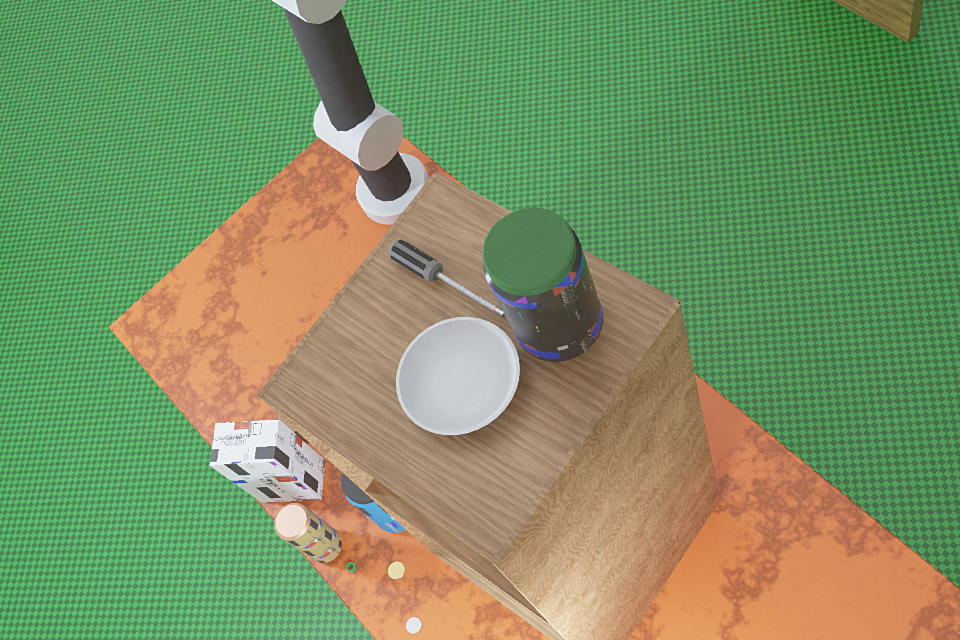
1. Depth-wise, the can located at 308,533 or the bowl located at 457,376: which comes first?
the bowl
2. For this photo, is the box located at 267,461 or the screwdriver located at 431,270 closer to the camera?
the screwdriver
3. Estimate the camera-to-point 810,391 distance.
~240 cm
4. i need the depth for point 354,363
~109 cm
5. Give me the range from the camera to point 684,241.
~263 cm
